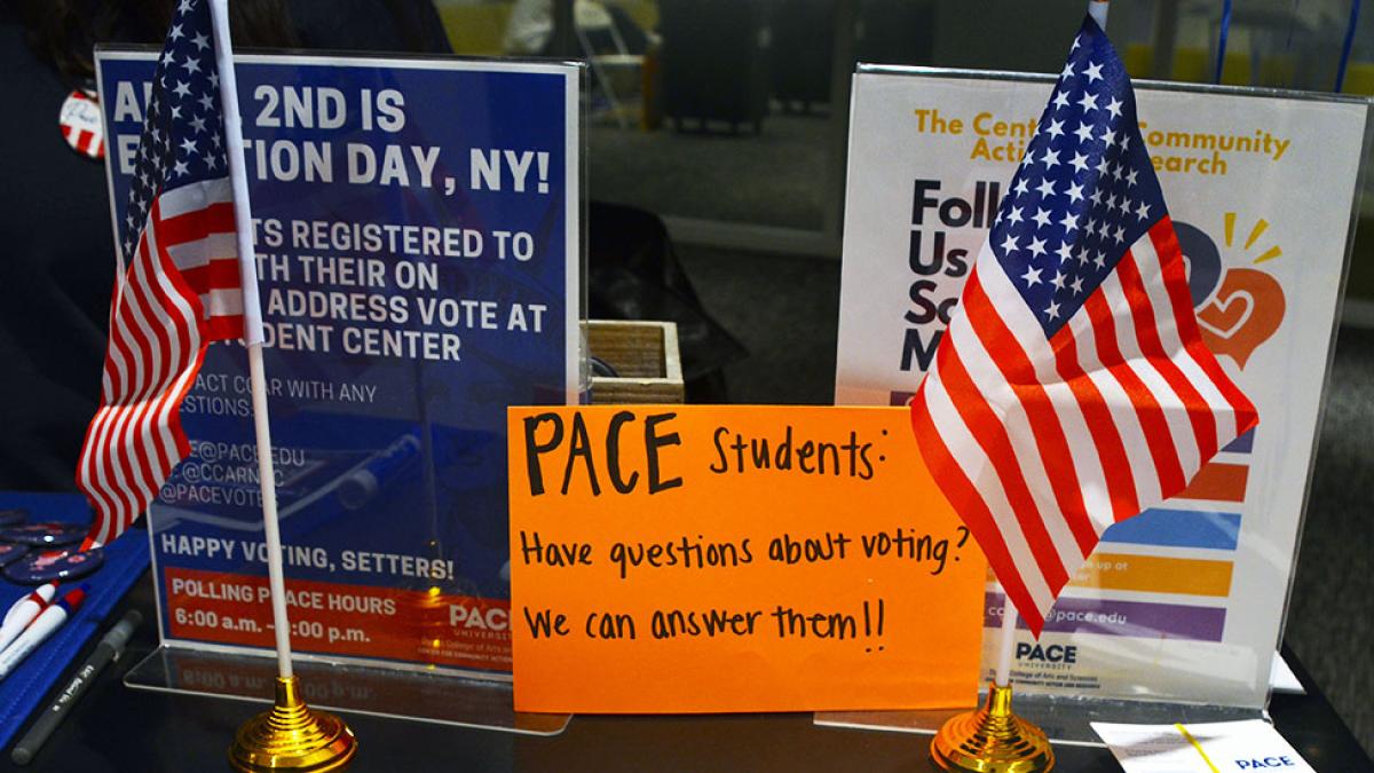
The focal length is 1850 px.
Going straight from the clear acrylic sign holder located at [377, 377] to the american flag located at [1071, 348] covers 29.5 centimetres.
Going straight from the black pen located at [76, 688] to the orange handwritten sign located at [735, 562] covers 29.2 centimetres.
Going straight from pixel [897, 480] to pixel [995, 357] covers 8.8 centimetres.
Going straight from pixel [468, 523] to pixel [679, 573] covers 9.6 centimetres.
From the lens, the american flag located at [1071, 348] is about 73.0 centimetres away.
The distance between the lens and pixel [995, 357] is 72.4 centimetres.
